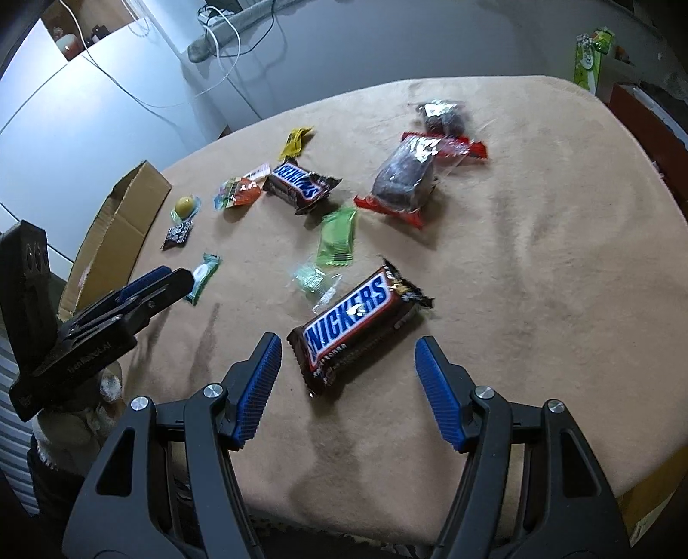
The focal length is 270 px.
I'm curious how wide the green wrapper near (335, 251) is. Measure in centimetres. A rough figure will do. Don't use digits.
Two centimetres.
